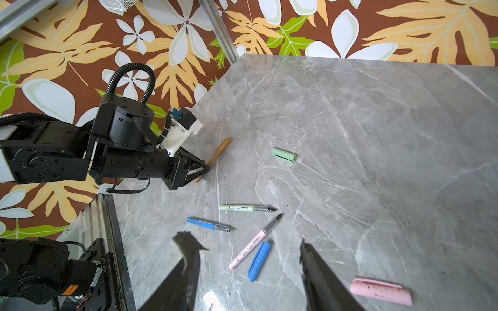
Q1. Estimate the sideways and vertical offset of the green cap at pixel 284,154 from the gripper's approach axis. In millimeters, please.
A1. right 79 mm, down 76 mm

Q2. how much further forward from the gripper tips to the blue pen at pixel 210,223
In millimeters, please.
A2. 196 mm

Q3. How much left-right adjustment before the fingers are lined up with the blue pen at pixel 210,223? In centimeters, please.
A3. left 7.3 cm

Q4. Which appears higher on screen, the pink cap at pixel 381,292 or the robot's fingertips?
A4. the robot's fingertips

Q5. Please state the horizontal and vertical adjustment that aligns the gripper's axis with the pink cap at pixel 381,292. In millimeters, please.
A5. right 156 mm, down 138 mm

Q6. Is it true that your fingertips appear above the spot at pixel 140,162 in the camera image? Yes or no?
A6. no

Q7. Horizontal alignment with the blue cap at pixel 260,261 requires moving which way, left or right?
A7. right

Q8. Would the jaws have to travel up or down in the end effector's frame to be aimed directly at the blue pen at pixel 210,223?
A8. down

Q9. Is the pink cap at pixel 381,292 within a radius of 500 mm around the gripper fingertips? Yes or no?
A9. yes

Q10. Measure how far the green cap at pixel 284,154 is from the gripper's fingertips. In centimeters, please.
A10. 28.4 cm

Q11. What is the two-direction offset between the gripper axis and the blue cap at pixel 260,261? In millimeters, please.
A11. right 20 mm, down 177 mm

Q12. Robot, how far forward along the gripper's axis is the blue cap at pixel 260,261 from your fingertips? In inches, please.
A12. 4.5 in

